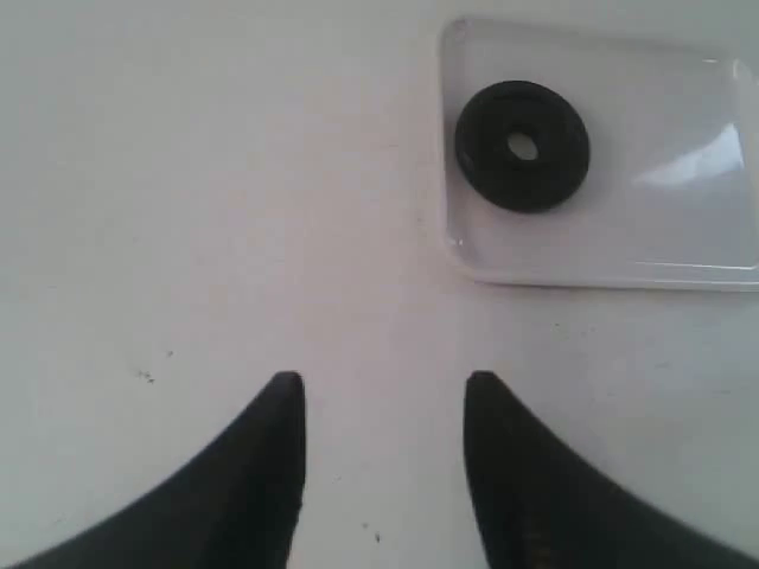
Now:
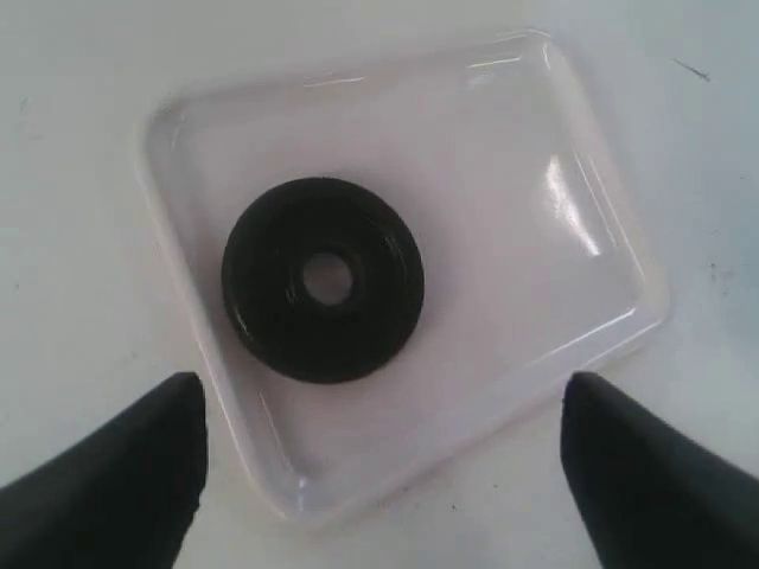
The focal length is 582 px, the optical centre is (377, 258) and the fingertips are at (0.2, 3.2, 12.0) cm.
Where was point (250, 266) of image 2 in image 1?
[477, 119]
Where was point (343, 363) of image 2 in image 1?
[516, 196]
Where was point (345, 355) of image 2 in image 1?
[519, 193]
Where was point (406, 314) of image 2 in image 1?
[569, 185]
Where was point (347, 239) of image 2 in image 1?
[543, 126]
